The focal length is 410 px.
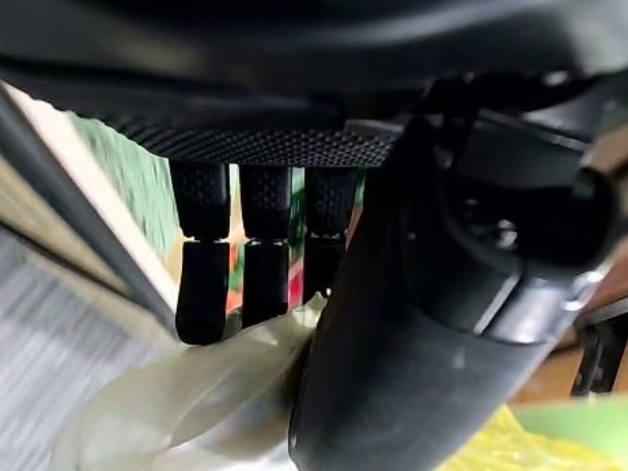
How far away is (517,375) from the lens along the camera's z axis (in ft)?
0.20

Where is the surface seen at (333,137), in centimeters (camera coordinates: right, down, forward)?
(0.4, -1.7, 7.6)

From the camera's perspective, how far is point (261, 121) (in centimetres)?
6.3

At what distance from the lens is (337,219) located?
0.474 ft

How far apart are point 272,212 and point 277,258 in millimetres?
17

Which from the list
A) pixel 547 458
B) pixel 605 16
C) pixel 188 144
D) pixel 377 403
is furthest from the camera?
pixel 547 458

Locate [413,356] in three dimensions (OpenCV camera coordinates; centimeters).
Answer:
(1.5, 1.8, 6.0)

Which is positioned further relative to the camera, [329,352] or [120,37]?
[329,352]

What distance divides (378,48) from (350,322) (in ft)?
0.13

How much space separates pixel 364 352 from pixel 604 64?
1.85 inches

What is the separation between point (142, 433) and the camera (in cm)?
10.2

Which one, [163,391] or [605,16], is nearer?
[605,16]

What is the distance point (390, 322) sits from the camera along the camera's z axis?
6.0 cm

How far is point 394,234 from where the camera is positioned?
57mm

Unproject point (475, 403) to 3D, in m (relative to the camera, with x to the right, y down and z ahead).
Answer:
(0.025, 0.027, 0.063)

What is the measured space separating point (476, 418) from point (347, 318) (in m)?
0.03

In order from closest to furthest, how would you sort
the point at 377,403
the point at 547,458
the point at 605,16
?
1. the point at 605,16
2. the point at 377,403
3. the point at 547,458

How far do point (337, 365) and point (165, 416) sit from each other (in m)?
0.06

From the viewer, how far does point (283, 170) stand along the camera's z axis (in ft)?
0.43

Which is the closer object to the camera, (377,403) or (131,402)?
(377,403)

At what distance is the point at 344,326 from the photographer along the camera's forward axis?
0.07 metres

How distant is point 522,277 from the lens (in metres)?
0.05
